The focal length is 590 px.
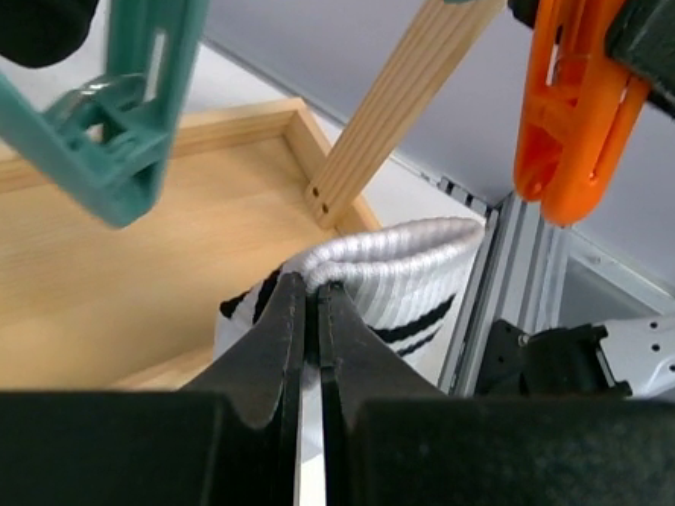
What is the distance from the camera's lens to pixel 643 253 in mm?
786

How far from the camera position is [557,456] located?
3.3cm

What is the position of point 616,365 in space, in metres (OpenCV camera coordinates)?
(0.217, 0.087, 0.469)

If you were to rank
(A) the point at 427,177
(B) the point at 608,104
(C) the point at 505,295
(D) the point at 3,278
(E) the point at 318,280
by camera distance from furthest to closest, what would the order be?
(A) the point at 427,177, (C) the point at 505,295, (D) the point at 3,278, (E) the point at 318,280, (B) the point at 608,104

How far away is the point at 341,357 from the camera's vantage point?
92 millimetres

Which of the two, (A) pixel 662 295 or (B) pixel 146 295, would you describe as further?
(A) pixel 662 295

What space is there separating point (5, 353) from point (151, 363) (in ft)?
0.35

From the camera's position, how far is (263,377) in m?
0.08

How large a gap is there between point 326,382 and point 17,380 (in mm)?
431

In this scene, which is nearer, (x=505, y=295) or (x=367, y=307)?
(x=367, y=307)

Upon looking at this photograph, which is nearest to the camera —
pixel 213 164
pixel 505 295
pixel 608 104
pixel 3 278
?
pixel 608 104

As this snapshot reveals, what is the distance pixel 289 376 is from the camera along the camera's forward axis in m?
0.09

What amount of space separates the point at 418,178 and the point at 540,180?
60.0cm

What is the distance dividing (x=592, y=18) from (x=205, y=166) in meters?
0.52

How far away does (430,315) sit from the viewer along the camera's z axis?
16.2cm

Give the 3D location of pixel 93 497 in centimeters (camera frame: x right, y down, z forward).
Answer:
(-1.3, 1.3, 3.1)

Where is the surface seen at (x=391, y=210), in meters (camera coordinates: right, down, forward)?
(0.061, -0.049, 0.677)

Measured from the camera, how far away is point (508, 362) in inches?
24.41

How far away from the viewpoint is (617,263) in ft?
2.59

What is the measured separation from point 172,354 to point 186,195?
16.1cm

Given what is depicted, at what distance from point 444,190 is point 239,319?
618mm

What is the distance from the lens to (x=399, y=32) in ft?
2.19

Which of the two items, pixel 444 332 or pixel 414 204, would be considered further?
pixel 414 204
